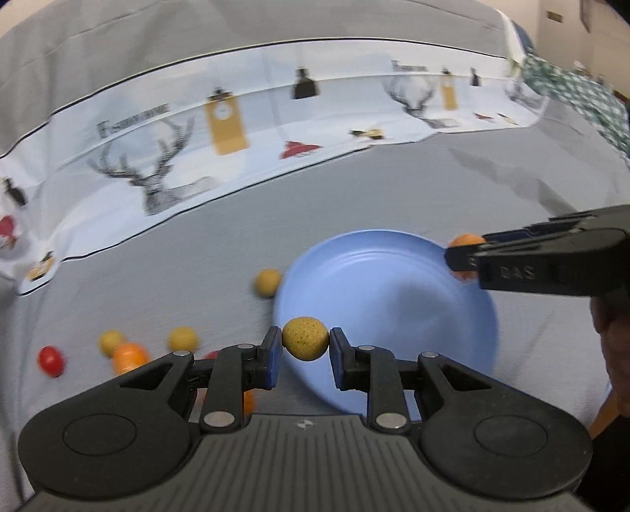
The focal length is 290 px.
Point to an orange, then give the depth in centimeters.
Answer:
[130,355], 19.9 centimeters

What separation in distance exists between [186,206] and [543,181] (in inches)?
23.14

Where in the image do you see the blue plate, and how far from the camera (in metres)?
(393,299), 0.264 metres

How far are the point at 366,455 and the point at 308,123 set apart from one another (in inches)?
22.58

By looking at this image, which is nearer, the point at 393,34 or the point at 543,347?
the point at 543,347

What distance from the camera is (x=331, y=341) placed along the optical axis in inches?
5.18

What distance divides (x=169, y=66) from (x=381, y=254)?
0.440 meters

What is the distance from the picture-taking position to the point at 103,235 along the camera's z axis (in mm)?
346

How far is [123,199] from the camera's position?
40.1 centimetres

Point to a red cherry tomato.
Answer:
[50, 359]

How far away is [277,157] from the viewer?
0.468 m

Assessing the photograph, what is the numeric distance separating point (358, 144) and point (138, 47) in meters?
0.421

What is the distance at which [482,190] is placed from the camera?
1.313 feet

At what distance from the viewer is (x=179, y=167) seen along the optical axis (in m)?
0.445

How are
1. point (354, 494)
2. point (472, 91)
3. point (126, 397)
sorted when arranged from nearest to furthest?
point (354, 494)
point (126, 397)
point (472, 91)

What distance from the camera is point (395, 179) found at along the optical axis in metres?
0.415

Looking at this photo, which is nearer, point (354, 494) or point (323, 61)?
point (354, 494)

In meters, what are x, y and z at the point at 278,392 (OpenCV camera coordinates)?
(-0.023, 0.099, 0.209)

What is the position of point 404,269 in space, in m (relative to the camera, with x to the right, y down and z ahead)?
(0.097, 0.007, 0.286)

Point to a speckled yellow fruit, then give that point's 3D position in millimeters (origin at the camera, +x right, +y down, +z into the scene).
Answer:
(305,339), at (-1, 38, 143)

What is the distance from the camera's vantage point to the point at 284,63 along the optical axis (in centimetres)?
45.2
